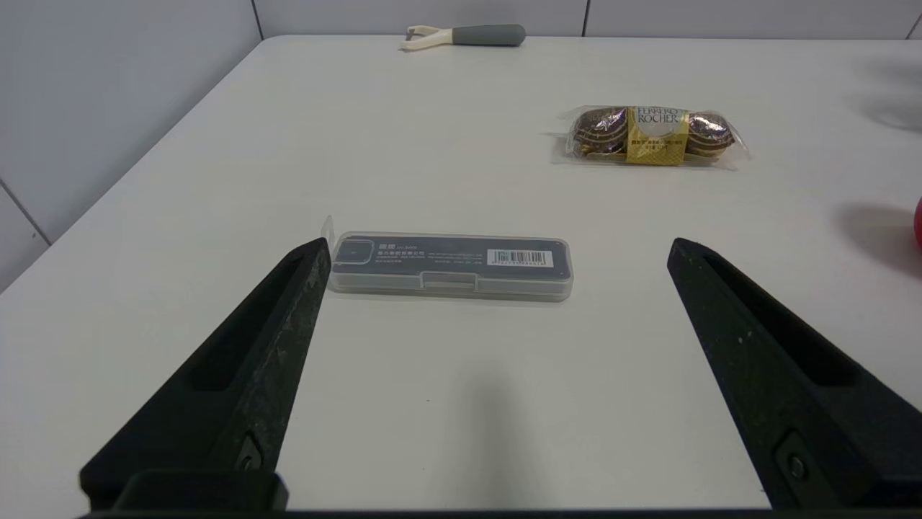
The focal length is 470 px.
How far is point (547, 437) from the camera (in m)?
0.23
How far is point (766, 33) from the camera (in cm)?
57.5
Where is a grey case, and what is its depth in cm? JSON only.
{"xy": [451, 264], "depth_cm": 29.2}
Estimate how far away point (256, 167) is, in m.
0.40
